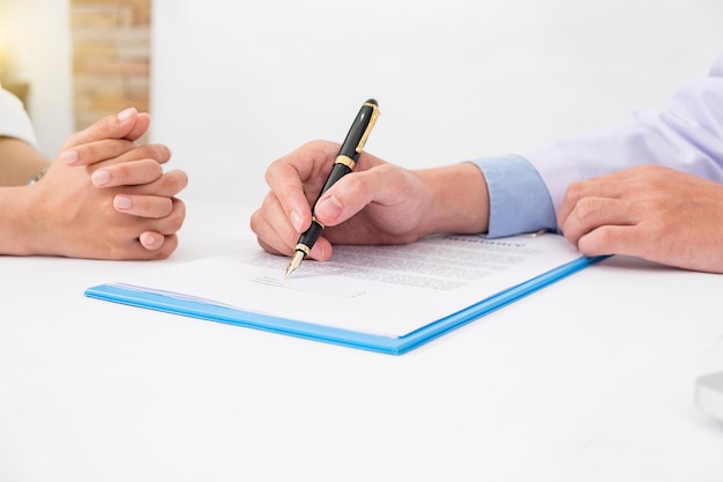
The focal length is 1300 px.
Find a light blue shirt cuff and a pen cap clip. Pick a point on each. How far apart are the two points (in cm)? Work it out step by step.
Light blue shirt cuff: pixel (516, 197), depth ~ 107.1 cm
Pen cap clip: pixel (369, 125), depth ~ 95.8 cm
Offset across the image ~ 13.2 cm
Depth offset = 107.1 - 95.8 = 11.3 cm
Straight-line distance = sqrt(offset across the image**2 + depth offset**2) = sqrt(13.2**2 + 11.3**2) = 17.4 cm
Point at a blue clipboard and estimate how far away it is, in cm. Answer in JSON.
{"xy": [330, 331], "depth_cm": 75.9}
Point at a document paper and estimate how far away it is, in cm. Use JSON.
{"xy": [364, 280], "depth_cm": 87.0}
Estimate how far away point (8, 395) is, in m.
0.682
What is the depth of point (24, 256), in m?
0.968
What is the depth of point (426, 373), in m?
0.713
